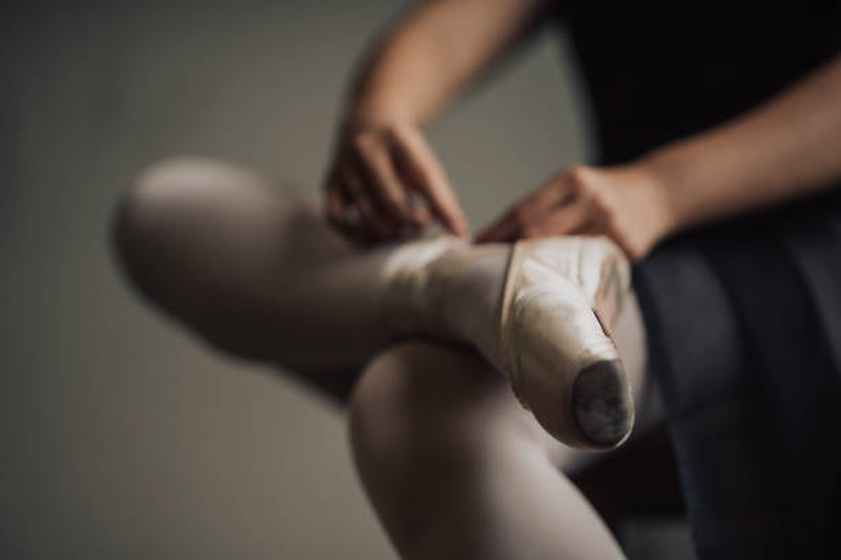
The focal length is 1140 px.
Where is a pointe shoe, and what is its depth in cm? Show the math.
Location: (528, 321)
Endpoints: (404, 245), (632, 401)
Size in pixels = √((632 − 404)² + (401 − 245)²) = 276 px
Physical size ≈ 19.0 cm
Distance = focal length × physical size ÷ size in pixels = 1140 × 19.0 ÷ 276 = 78.5 cm
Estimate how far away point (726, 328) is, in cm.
91.1
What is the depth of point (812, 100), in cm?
97.0
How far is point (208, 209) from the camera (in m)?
1.09
